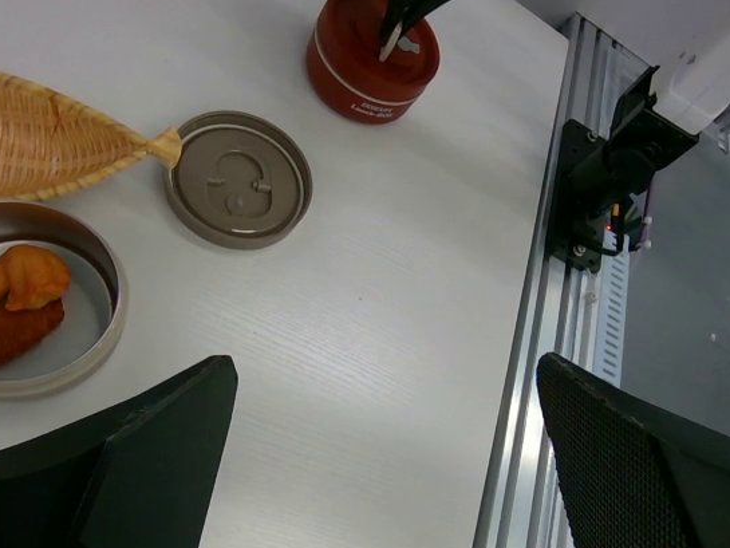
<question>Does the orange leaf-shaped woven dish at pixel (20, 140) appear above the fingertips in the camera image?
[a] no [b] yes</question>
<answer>[b]</answer>
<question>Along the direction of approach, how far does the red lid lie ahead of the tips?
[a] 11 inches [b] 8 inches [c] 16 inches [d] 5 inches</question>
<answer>[c]</answer>
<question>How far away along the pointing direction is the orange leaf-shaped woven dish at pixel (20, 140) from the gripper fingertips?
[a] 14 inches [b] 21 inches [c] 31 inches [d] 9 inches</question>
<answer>[d]</answer>
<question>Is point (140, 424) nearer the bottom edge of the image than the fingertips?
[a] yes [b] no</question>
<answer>[a]</answer>
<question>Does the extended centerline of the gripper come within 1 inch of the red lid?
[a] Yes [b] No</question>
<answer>[b]</answer>
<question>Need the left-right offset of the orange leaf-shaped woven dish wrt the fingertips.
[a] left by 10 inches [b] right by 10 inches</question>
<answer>[a]</answer>
